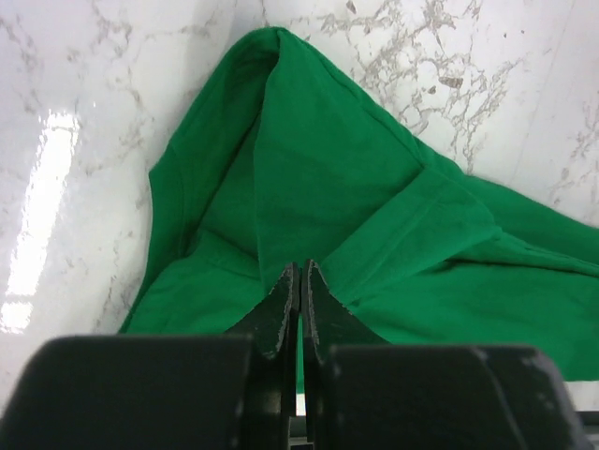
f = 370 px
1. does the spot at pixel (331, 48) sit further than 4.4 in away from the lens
yes
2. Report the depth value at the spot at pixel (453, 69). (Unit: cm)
29.5 cm.
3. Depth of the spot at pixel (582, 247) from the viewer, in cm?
Estimated at 40.7 cm.
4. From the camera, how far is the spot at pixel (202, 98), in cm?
That's 21.2 cm.
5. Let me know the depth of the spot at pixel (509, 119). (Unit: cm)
Looks like 33.5 cm.
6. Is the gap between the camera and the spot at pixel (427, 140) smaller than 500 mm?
yes
